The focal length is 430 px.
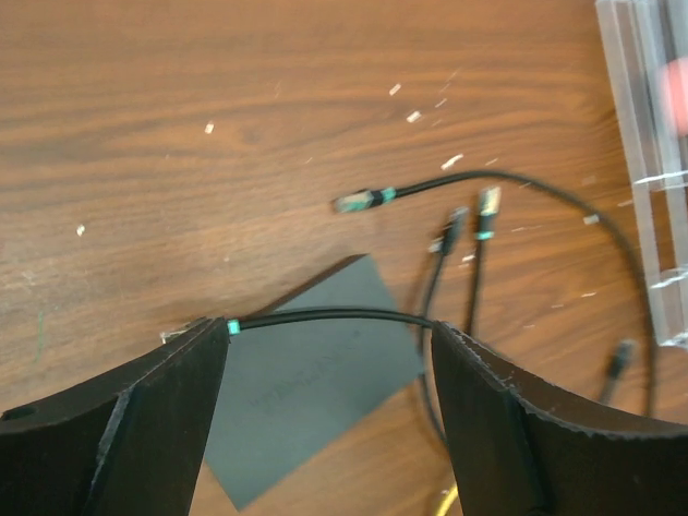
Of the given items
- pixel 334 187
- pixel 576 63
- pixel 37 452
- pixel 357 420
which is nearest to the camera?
pixel 37 452

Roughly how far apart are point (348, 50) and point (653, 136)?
1.166 ft

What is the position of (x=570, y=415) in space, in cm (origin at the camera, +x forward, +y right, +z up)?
(7.1, 3.8, -2.7)

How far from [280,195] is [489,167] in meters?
0.192

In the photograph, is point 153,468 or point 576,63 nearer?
point 153,468

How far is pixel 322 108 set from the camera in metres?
0.321

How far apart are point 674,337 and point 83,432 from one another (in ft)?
1.843

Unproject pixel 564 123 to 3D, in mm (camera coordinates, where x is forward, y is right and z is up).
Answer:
(413, 218, 133)

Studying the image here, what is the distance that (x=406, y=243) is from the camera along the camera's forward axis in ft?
1.128

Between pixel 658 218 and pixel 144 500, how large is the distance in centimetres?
54.9

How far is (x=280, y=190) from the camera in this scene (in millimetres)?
307

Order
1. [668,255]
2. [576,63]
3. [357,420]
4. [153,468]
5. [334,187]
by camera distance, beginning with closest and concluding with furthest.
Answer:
[153,468] < [357,420] < [334,187] < [576,63] < [668,255]

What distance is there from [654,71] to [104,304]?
1.815 feet

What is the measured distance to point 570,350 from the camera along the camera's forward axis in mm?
408

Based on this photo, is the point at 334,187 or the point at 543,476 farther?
the point at 334,187

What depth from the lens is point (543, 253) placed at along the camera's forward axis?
0.399 m

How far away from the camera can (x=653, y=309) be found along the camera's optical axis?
0.447 metres

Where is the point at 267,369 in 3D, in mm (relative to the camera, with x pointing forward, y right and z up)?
(275, -49, -72)

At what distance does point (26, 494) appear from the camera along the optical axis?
57 millimetres

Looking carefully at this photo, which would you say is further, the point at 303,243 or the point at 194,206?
the point at 303,243

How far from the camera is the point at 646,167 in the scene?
1.475 feet

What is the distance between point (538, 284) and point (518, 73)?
19.8 centimetres

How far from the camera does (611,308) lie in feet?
1.414
